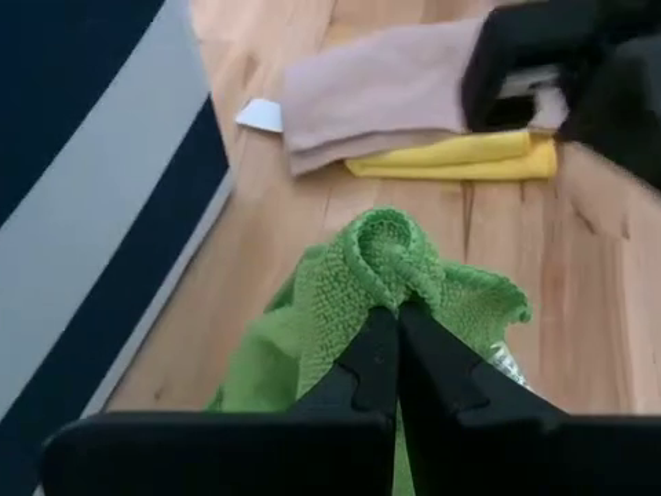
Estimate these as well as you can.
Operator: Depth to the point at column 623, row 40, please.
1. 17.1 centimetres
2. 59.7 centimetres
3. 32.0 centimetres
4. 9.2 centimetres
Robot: 1
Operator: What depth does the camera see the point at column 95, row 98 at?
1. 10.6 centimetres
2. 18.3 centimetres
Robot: 2
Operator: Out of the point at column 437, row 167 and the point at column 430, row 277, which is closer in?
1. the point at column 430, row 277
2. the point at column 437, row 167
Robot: 1
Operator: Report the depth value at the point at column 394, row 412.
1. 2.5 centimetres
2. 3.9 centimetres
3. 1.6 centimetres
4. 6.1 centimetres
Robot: 4
